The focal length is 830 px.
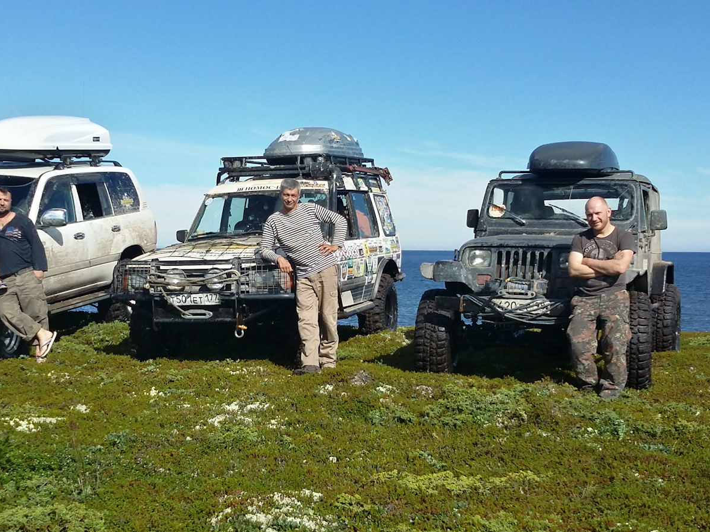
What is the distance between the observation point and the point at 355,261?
1049cm

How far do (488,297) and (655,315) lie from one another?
3.23m

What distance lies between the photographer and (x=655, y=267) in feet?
33.0

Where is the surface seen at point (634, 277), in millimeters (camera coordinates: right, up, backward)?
(2906, -124, -8713)

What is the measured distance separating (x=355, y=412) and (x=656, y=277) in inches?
178

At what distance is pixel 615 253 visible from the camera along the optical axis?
7.89m

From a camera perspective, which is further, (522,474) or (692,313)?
(692,313)

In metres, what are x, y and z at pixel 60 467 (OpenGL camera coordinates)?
(-1.96, -1.34, -5.43)

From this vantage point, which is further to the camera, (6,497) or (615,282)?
(615,282)

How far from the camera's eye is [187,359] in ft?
32.8

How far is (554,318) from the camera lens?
8.17 m

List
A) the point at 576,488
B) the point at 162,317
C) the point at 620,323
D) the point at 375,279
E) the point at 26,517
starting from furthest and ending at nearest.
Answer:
the point at 375,279
the point at 162,317
the point at 620,323
the point at 576,488
the point at 26,517

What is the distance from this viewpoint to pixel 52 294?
10537 millimetres

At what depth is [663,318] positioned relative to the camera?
1066 cm

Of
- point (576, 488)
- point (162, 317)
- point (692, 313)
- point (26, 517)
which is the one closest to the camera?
point (26, 517)

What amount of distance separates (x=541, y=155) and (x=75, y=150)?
649 centimetres

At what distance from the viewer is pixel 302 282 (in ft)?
29.5

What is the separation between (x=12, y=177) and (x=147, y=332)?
112 inches

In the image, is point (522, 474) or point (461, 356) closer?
point (522, 474)

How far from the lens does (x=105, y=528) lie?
14.5ft

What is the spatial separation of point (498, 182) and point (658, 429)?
14.5 feet

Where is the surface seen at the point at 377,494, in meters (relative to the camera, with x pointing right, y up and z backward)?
(0.14, -1.41, -5.11)

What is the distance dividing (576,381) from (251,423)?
11.7ft
